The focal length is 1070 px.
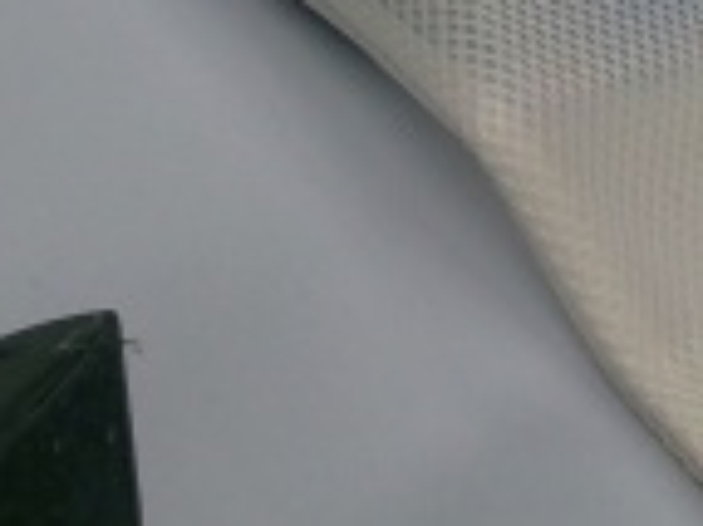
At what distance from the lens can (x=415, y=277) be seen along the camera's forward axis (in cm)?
23.3

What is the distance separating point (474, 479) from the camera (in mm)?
202

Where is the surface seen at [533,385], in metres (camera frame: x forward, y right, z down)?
(0.214, 0.037, 0.025)

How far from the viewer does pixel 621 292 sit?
214 millimetres

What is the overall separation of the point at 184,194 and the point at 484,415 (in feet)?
0.293

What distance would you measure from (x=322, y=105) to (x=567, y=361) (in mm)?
93

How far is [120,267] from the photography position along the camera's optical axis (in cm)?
24.0

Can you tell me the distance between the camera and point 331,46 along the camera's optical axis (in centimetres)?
28.1

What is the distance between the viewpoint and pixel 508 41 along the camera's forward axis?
22.8 cm

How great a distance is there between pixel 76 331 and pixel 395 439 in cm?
12.3

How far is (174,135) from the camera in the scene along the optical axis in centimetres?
26.5

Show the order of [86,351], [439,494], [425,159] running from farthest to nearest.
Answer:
1. [425,159]
2. [439,494]
3. [86,351]

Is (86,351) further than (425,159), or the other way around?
(425,159)

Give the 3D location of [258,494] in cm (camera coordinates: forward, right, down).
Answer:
(20.4, -1.7, 4.4)

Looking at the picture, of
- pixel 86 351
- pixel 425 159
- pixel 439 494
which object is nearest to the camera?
pixel 86 351

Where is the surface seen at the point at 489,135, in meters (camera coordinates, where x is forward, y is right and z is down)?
(0.218, 0.029, -0.026)

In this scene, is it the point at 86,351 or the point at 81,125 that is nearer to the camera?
the point at 86,351

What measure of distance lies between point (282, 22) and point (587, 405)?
13.7cm

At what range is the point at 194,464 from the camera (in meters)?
0.209

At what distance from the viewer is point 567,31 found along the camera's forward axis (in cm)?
23.5

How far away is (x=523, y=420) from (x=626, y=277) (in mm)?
37

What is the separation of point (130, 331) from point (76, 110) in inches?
2.74
